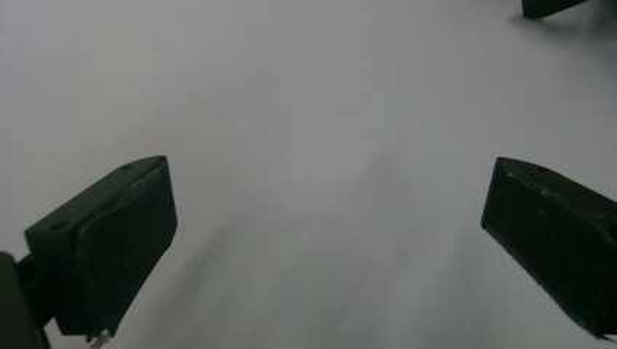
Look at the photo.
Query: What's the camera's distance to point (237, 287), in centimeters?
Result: 11.7 centimeters
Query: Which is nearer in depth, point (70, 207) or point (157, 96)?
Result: point (70, 207)
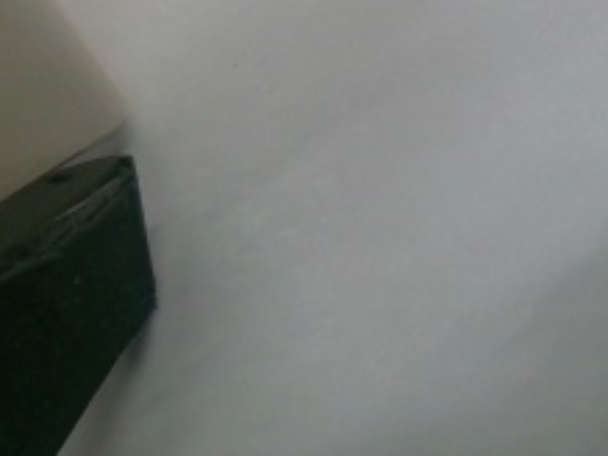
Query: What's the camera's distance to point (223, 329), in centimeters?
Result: 11.3 centimeters
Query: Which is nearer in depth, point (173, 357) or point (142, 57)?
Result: point (173, 357)
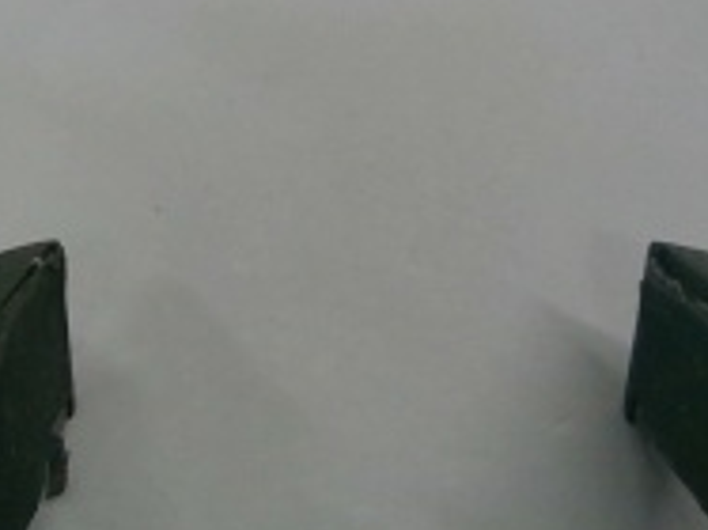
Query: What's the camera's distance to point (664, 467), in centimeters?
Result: 12.1 centimeters
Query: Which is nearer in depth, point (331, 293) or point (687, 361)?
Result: point (687, 361)
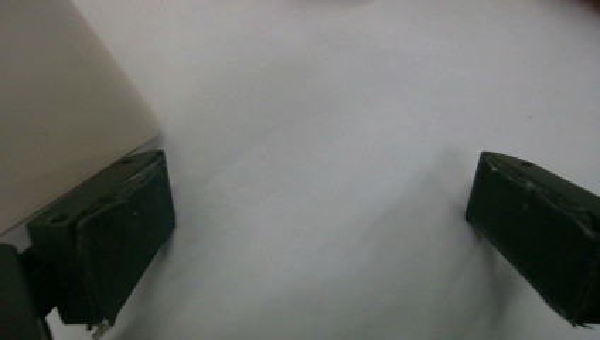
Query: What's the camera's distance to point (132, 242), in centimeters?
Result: 7.0 centimeters
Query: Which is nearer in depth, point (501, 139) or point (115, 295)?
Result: point (115, 295)
